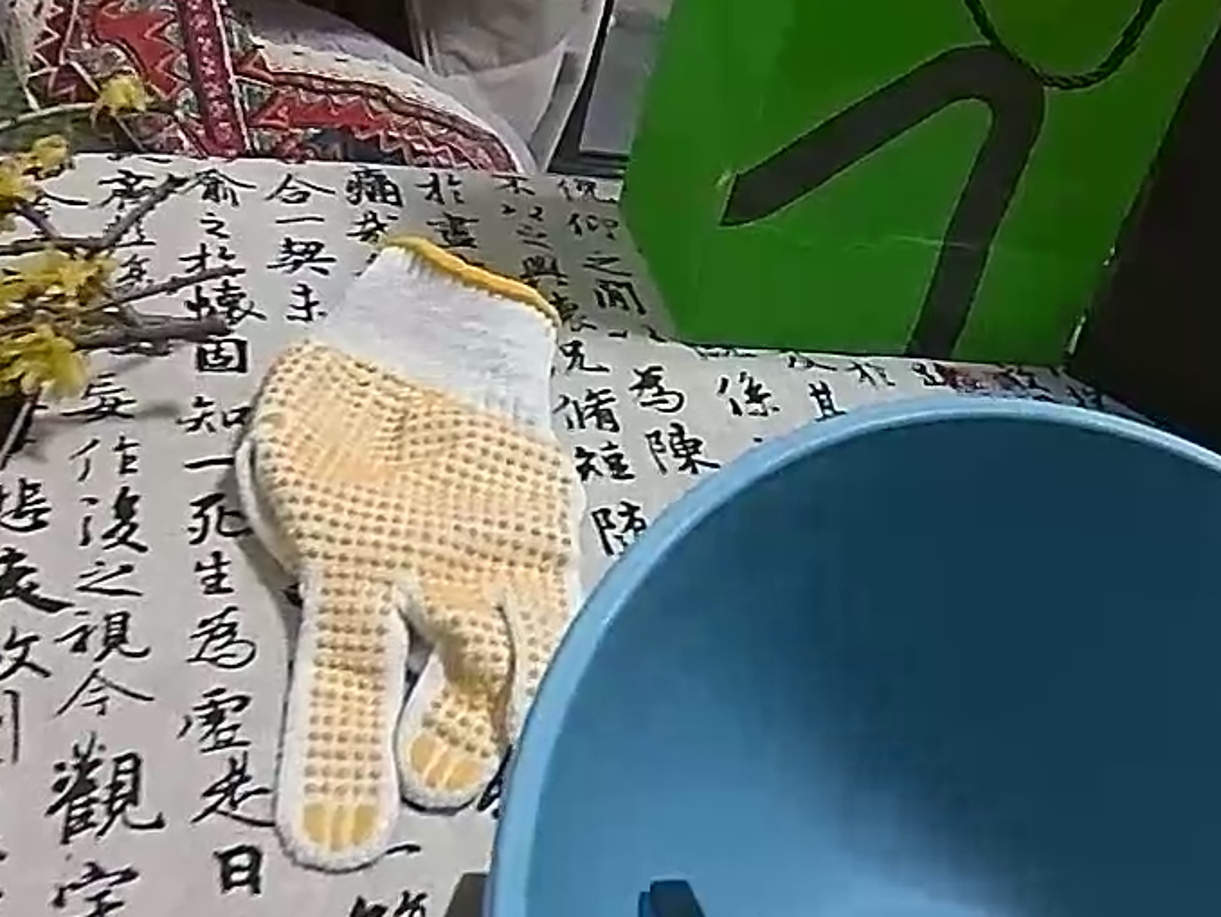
<question>To get the yellow-dotted work glove more centred, should the arm rotate the camera a bit right?</question>
<answer>No.</answer>
<question>To push the yellow-dotted work glove off the nearer of the photo's left and right edges, which side of it do I poke, left or right?</question>
<answer>Right.</answer>
